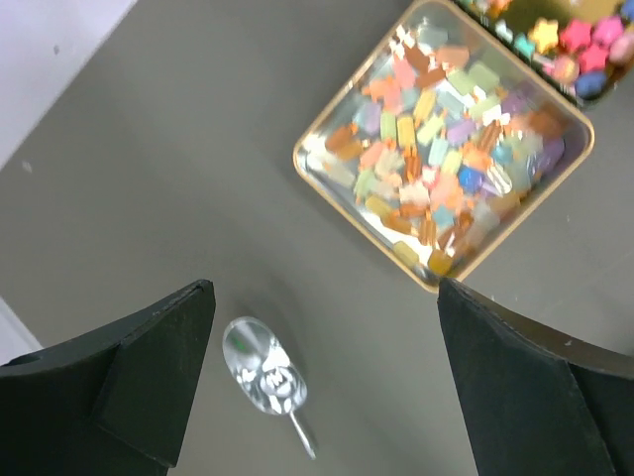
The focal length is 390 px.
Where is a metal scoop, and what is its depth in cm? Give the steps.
Position in the image: (261, 366)
Endpoints: (252, 403), (298, 373)
Apparent span = sqrt((298 - 252)**2 + (403 - 373)**2) = 55 px
Physical span ~ 5.8 cm
Distance from the camera = focal length * physical span / apparent span = 390 * 5.8 / 55 = 41.1 cm
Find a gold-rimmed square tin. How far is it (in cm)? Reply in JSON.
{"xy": [441, 14], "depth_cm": 33.6}
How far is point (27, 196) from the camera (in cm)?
45.9
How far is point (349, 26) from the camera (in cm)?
37.2
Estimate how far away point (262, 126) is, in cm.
39.8
